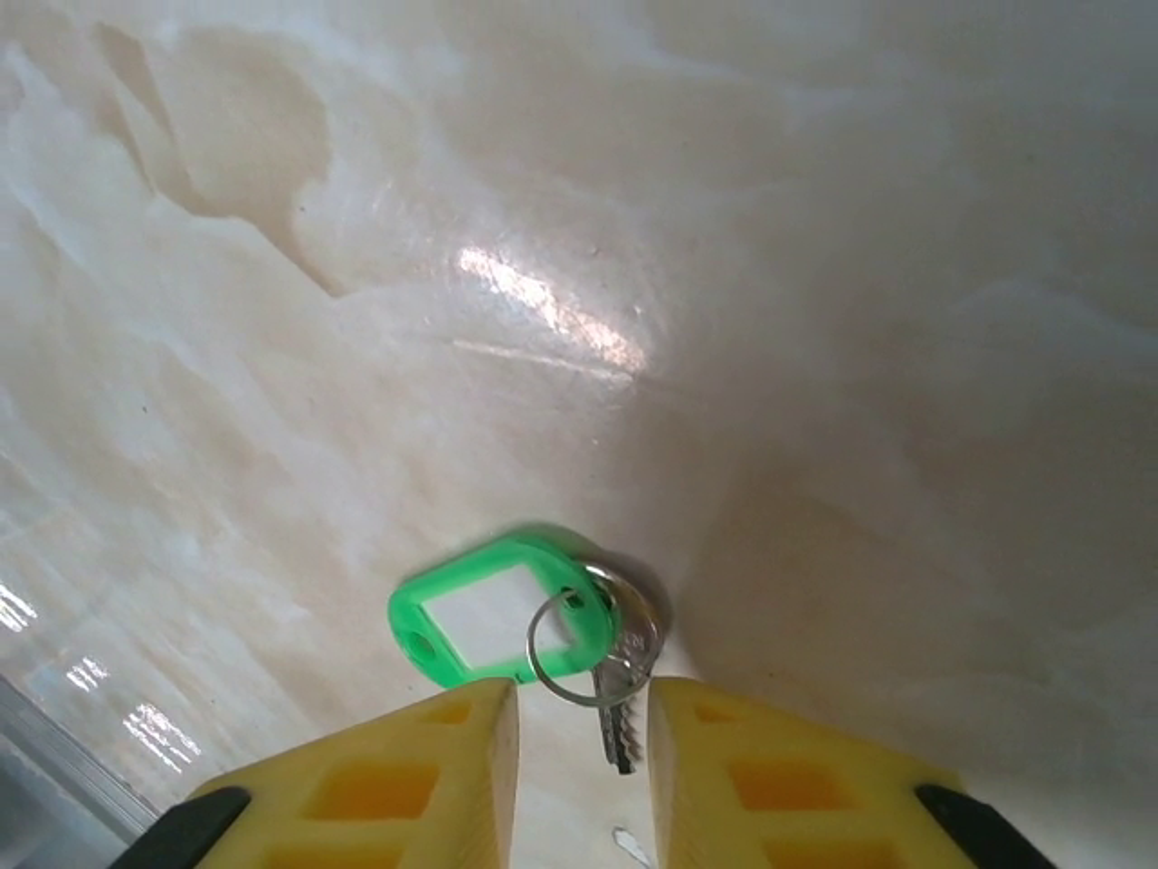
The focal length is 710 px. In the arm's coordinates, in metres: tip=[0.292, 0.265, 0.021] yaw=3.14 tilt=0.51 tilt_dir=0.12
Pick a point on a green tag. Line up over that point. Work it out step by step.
Green tag: pixel (460, 616)
Going straight down, the gripper lands at: (611, 670)
Error right in the picture ≈ -0.029 m
Error up in the picture ≈ -0.004 m
Picture right, in the arm's axes = (cos(yaw), sin(yaw)) = (cos(3.14), sin(3.14)) = (-1.000, 0.002)
Picture up, in the arm's axes = (-sin(yaw), cos(yaw)) = (-0.002, -1.000)
Move = error right · picture right + error up · picture up = -0.029 · (-1.000, 0.002) + (-0.004) · (-0.002, -1.000) = (0.029, 0.004) m
Goal = tip + move = (0.292, 0.265) + (0.029, 0.004) = (0.321, 0.269) m
Length of the move = √(0.029² + 0.004²) = 0.029 m
Lined up to begin with (within 0.02 m)? 0.029 ≥ 0.02, so no
